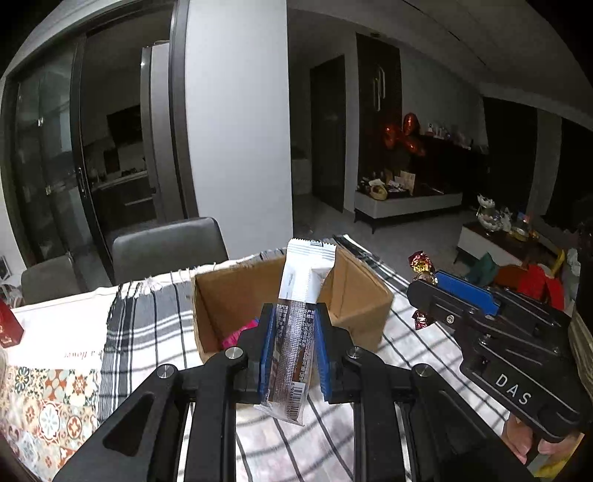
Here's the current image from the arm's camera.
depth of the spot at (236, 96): 101.8 cm
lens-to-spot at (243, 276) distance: 33.2 cm
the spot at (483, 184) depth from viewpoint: 291.3 cm
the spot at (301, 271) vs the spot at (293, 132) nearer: the spot at (301, 271)
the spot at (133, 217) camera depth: 266.9 cm
